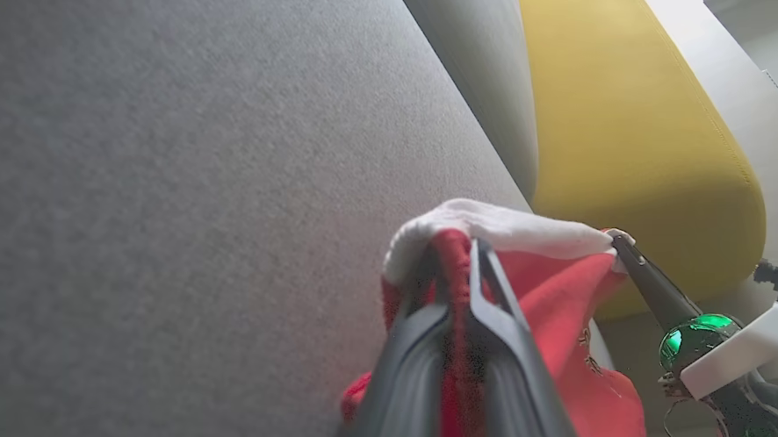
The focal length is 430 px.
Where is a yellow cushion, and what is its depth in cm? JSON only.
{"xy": [644, 174], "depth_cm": 67.2}
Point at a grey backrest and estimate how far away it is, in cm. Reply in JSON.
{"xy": [184, 121], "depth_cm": 11.2}
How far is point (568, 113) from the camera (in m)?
0.83
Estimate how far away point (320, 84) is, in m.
0.17
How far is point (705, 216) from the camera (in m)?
0.66
